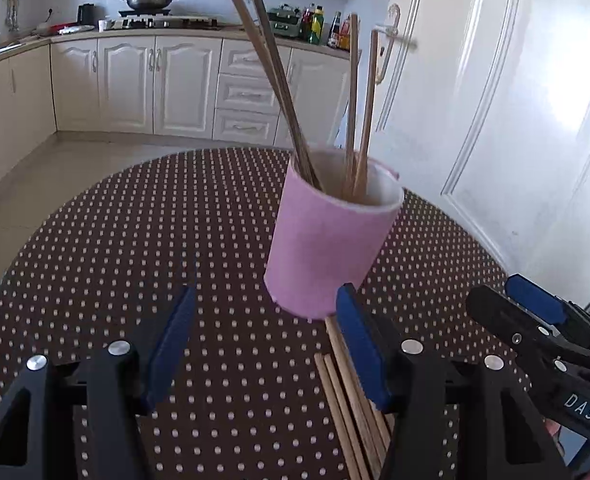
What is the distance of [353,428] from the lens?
0.170 metres

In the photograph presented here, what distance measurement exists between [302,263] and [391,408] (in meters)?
0.136

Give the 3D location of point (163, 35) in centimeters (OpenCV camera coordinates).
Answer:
(-66.2, -105.2, 115.3)

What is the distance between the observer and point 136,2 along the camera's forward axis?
1108 mm

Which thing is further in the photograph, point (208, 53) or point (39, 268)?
point (208, 53)

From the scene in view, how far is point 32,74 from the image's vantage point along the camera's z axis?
36.61 inches

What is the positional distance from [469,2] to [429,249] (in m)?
0.490

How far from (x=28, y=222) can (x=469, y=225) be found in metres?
1.537

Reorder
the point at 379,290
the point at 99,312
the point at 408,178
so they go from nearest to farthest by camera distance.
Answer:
1. the point at 99,312
2. the point at 379,290
3. the point at 408,178

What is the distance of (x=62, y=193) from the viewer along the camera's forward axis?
1.097 m

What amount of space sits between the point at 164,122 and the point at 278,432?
1.727 m

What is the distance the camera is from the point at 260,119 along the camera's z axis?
1582mm

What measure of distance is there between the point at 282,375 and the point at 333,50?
1598mm

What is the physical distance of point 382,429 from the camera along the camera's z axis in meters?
0.168

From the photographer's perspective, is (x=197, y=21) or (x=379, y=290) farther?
(x=197, y=21)

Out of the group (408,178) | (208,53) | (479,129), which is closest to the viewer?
(479,129)

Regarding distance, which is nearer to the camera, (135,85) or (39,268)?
(39,268)

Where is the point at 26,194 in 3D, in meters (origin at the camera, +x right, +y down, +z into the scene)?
(-1.326, -0.197, 1.007)

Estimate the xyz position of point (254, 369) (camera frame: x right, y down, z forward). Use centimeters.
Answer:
(-2.6, 9.1, 19.1)

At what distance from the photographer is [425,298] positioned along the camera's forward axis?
0.898 feet

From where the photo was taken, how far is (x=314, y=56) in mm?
1345

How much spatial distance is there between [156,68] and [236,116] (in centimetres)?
53.7

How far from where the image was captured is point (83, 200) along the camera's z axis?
0.255 meters
